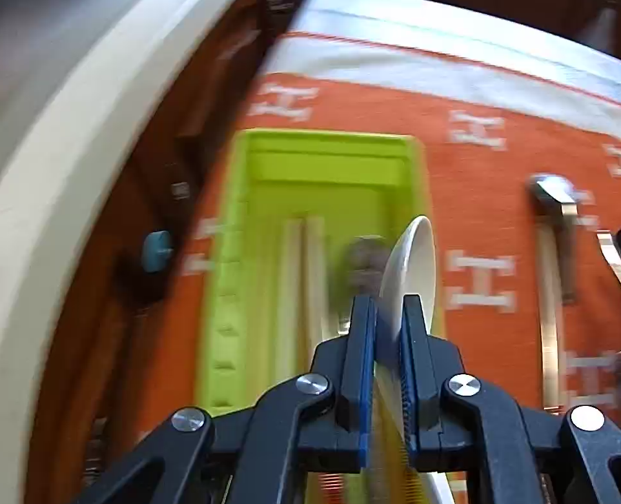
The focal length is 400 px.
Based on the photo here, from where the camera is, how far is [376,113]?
327 mm

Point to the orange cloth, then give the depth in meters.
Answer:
(509, 171), 0.300 meters

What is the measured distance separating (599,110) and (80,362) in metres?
0.557

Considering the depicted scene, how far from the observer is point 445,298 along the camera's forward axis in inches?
9.84

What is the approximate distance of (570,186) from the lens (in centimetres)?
29.3

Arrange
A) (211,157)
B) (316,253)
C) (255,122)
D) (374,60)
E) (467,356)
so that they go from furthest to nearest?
(211,157) > (374,60) > (255,122) > (316,253) > (467,356)

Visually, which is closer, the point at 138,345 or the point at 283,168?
the point at 283,168

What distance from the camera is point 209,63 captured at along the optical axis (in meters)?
0.373

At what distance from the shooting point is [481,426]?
6.5cm

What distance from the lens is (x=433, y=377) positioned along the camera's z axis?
0.080 metres

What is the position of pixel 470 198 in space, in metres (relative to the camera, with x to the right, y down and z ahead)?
(0.123, -0.040, 0.287)

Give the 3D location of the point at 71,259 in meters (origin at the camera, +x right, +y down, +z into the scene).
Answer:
(-0.133, 0.007, 0.192)

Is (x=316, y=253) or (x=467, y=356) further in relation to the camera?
(x=316, y=253)

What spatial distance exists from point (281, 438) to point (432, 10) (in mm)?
525

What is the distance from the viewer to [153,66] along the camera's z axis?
23.2 cm

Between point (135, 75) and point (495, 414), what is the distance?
0.826 ft

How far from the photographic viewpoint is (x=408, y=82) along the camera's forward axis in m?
0.348

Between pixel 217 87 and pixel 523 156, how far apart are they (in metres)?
0.331
